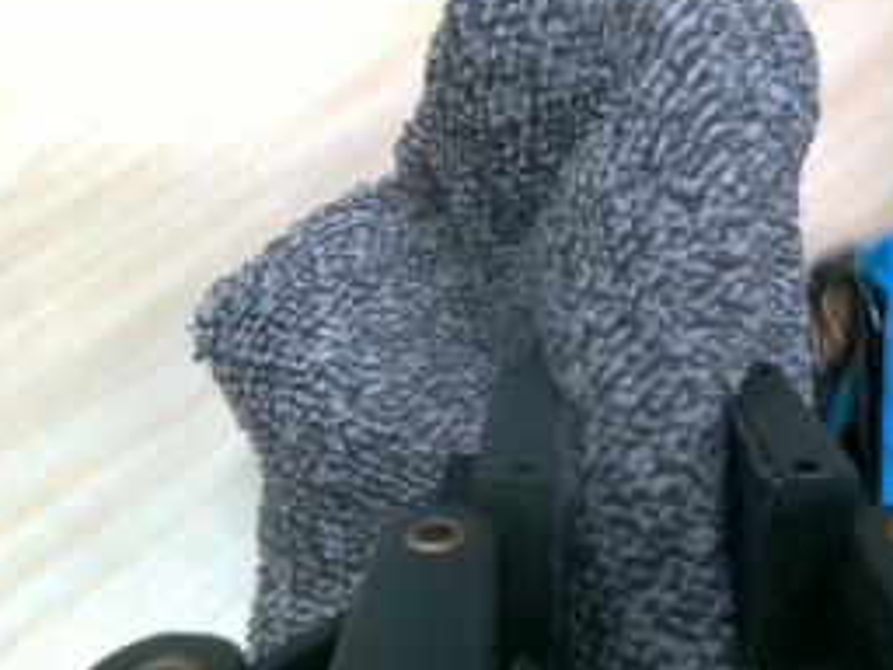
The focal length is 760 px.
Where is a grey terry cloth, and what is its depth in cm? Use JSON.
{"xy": [573, 225], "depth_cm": 8.6}
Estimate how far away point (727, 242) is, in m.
0.081
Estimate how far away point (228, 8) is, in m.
0.185
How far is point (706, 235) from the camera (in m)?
0.081
